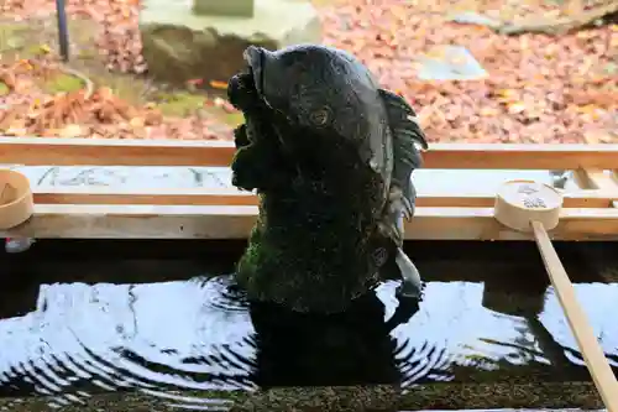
the stone fish statue located at column 321, row 176 range from camera: 1.48 m
the stone fish statue located at column 321, row 176 to the spot at column 329, row 89 dist: 0.13 m
distant one of the spot at column 99, row 278, the spot at column 329, row 89: the spot at column 99, row 278
the spot at column 328, row 290 depth estimate: 1.57 m
lens-to-spot at column 404, row 319 distance: 1.60 m
